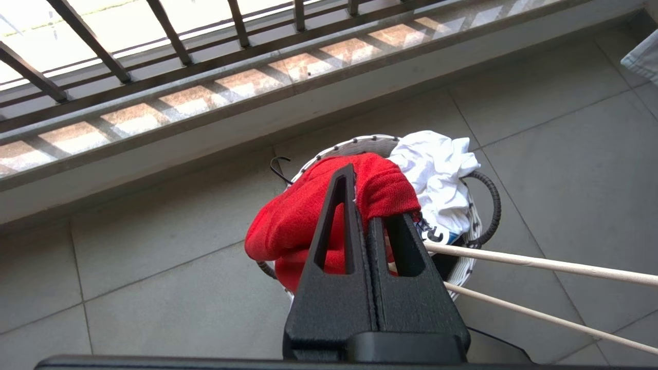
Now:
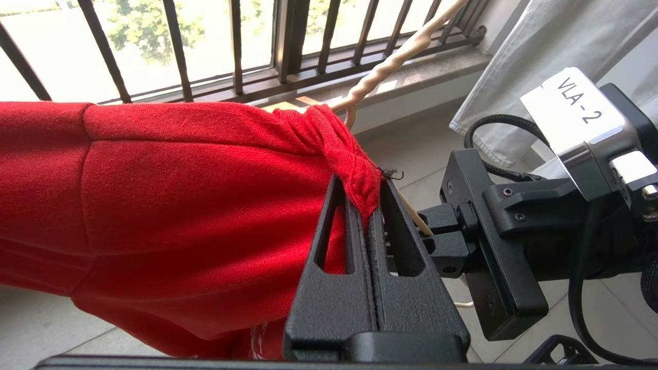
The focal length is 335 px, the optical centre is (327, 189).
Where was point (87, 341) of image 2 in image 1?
[202, 256]
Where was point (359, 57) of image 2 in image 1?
out of view
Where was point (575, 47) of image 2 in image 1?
out of view
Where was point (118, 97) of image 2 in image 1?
[228, 18]
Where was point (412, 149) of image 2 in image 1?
[540, 86]
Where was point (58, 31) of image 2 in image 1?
out of view
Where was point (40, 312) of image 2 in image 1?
[163, 225]
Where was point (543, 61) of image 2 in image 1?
out of view
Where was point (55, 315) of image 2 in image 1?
[175, 230]
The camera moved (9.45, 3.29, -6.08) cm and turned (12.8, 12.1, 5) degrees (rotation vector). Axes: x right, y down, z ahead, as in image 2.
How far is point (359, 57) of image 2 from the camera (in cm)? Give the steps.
In image 1: out of view, so can't triangulate
Depth by eye ≈ 100.2 cm
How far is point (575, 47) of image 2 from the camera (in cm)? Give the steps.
In image 1: out of view, so can't triangulate
Depth by eye ≈ 59.5 cm
